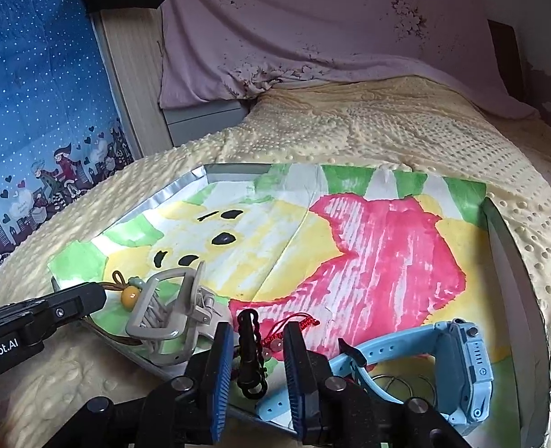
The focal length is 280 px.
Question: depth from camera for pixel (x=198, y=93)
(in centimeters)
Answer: 115.2 centimeters

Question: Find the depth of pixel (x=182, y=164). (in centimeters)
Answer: 44.7 centimeters

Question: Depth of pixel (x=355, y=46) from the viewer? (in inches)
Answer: 42.8 inches

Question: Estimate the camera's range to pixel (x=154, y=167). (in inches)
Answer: 18.0 inches

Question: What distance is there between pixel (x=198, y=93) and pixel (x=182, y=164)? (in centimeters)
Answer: 88.7 centimeters

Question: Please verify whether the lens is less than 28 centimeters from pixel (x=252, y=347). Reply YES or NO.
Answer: YES

